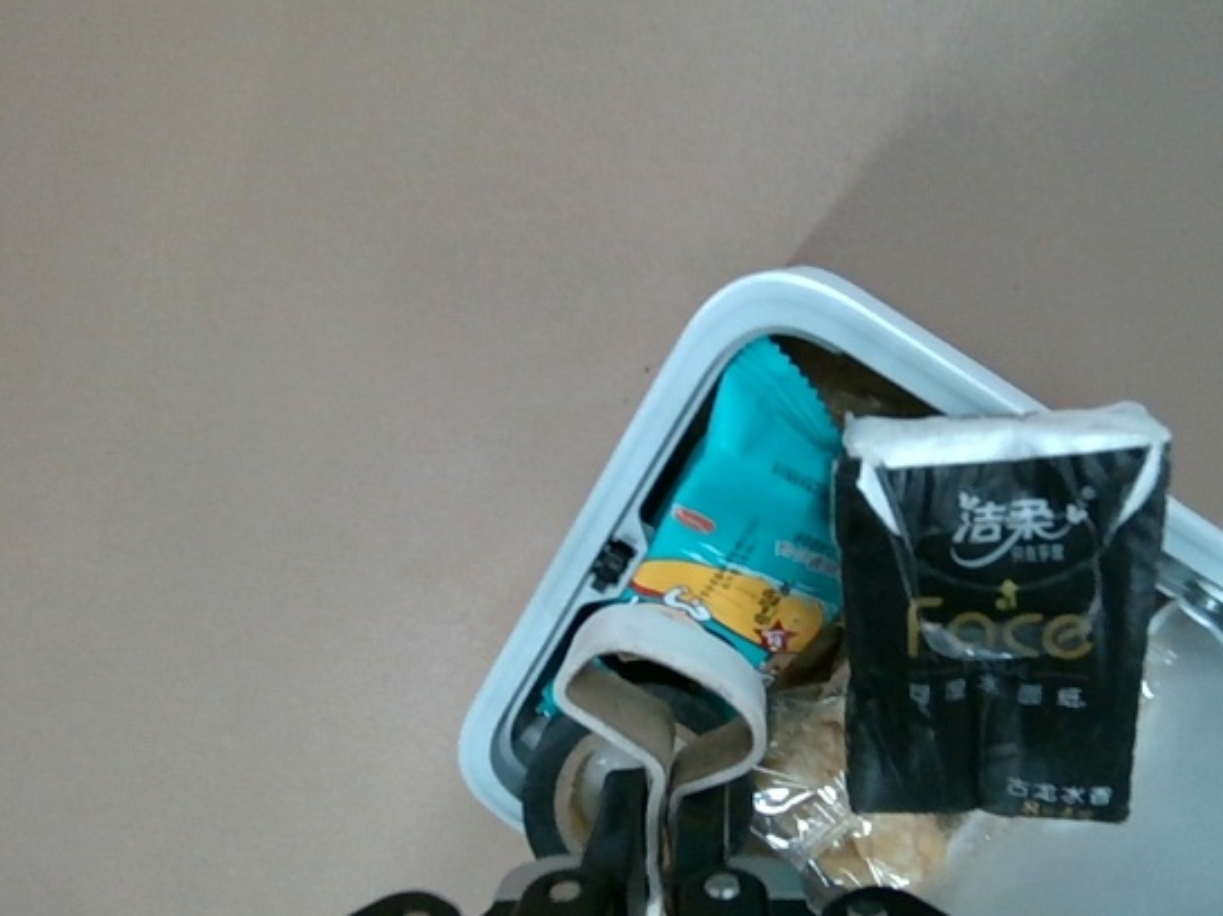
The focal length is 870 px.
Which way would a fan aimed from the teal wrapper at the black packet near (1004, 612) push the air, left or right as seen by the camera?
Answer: right
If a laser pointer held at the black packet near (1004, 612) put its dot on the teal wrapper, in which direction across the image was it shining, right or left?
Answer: left
